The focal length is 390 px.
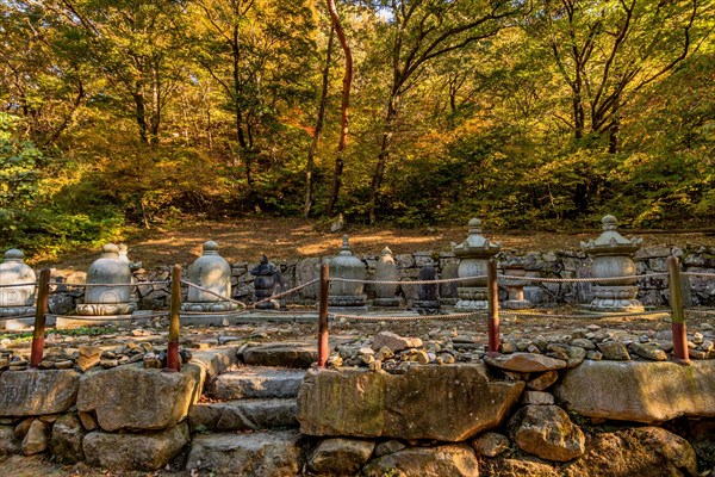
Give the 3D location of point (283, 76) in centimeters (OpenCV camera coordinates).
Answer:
(-278, -602, 1441)

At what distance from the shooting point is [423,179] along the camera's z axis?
14062 millimetres

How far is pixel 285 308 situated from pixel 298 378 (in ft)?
16.0

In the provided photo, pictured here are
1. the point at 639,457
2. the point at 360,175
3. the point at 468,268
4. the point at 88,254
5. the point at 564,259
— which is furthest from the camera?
the point at 360,175

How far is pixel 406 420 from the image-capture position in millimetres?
3465

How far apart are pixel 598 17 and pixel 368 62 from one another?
279 inches

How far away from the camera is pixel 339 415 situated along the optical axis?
3480mm

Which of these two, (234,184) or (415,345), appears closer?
(415,345)

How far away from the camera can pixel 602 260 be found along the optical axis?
6.89 m

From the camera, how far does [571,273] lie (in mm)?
9008

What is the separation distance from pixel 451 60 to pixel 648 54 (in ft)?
18.3

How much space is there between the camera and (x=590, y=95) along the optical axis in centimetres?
1183

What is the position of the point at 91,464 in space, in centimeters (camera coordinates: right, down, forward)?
(-245, 208, 355)

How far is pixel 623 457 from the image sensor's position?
3.38 m

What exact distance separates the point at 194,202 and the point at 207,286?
10159mm

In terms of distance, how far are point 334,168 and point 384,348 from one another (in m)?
11.3

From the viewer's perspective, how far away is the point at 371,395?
3500mm

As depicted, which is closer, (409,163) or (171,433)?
(171,433)

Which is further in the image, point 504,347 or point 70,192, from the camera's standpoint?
point 70,192

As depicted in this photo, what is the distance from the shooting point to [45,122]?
13.2m

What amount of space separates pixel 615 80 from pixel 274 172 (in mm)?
12086

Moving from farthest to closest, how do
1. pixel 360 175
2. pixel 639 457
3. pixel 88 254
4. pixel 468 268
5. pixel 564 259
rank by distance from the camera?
pixel 360 175 → pixel 88 254 → pixel 564 259 → pixel 468 268 → pixel 639 457

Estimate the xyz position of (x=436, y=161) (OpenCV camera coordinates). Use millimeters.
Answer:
(2696, -2615, 13156)
